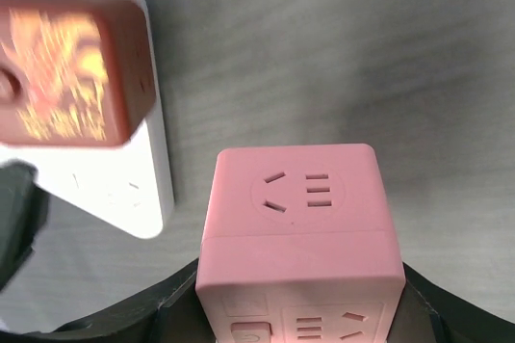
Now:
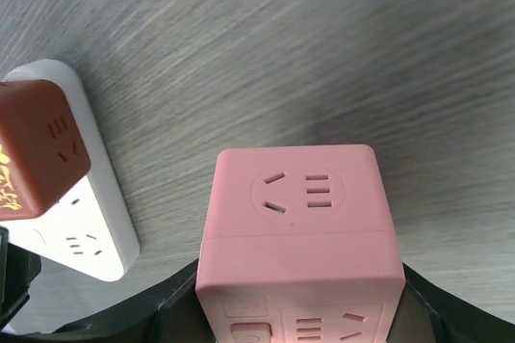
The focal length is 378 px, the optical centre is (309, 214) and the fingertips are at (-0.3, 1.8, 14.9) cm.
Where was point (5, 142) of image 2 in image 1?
[107, 58]
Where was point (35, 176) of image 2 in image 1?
[125, 100]
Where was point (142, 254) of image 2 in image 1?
[177, 213]
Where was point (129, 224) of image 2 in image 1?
[169, 178]
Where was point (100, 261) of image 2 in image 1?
[138, 214]
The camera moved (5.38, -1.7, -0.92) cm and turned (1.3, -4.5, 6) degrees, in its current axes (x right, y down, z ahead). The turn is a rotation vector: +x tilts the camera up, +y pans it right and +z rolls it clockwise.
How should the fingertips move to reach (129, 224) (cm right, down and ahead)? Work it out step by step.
Same point in image 1: (169, 178)
Lens distortion: small
Corrected for the turn = (169, 178) rotated by (-1.3, 4.5, -6) degrees = (200, 200)
Disparity in x = 200 - 129 = 71 px
Pixels from centre = 200 - 309 = -109 px
Depth = (focal length × move right - pixels from centre × move ahead) / disparity = (378 × 5.38 - (-109) × (-0.92)) / 71 = (2033.64 - 100.28) / 71 = 1933.36 / 71 = 27.2 cm
Right of the camera = (x - centre x) × depth / focal length = (129 - 309) × 27.2 / 378 = -13.0 cm
Down from the camera = (y - centre y) × depth / focal length = (224 - 214) × 27.2 / 378 = 0.7 cm
Offset = (right, down, depth) - fingertips = (-13.0, 0.7, 27.2) - (-0.3, 1.8, 14.9) = (-12.7, -1.1, 12.3) cm
Is that point where the fingertips would close? no
